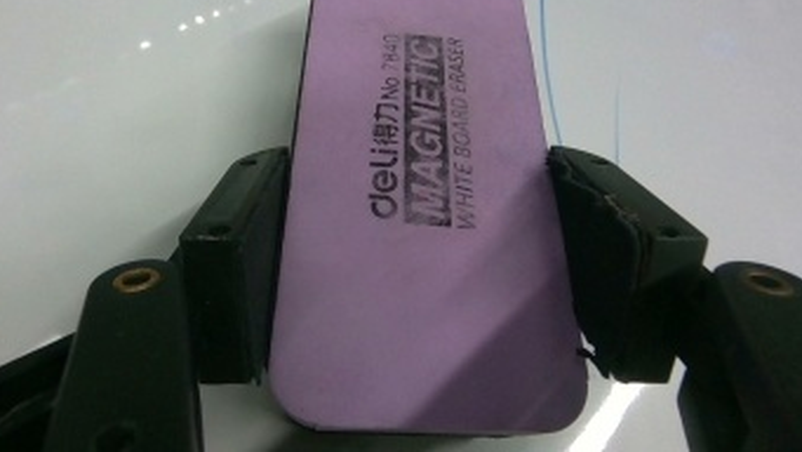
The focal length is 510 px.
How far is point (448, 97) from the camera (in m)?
0.094
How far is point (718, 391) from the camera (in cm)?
6.2
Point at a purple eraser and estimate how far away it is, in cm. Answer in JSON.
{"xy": [426, 335], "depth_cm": 7.6}
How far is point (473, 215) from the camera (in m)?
0.085
